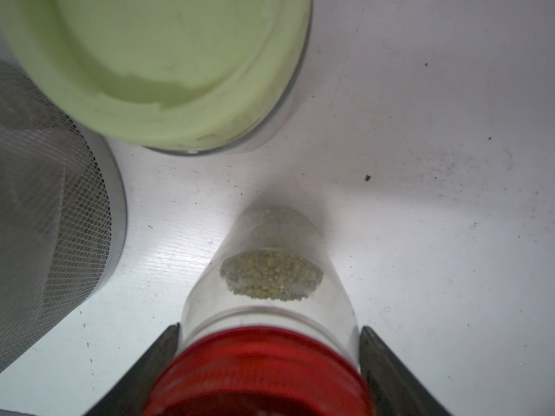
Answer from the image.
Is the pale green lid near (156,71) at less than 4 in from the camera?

Yes

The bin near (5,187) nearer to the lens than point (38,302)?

Yes

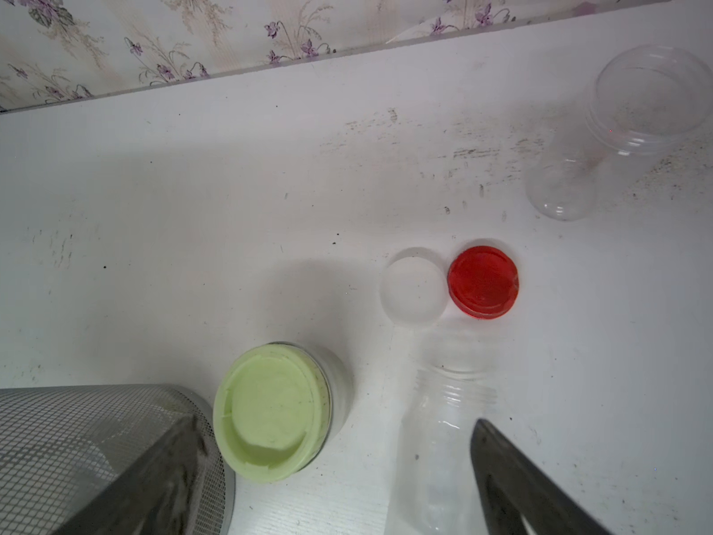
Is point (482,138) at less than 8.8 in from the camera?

No

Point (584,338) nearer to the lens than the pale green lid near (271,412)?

No

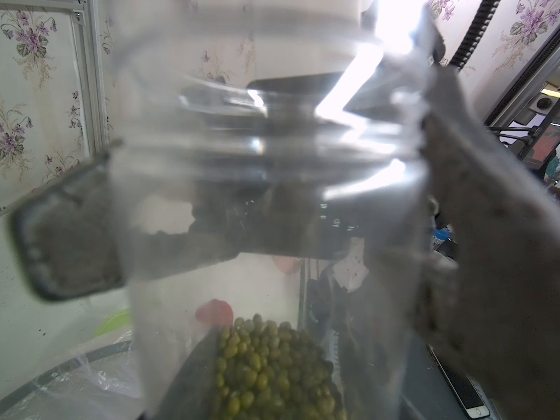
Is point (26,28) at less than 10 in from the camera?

No

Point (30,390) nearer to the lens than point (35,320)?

Yes

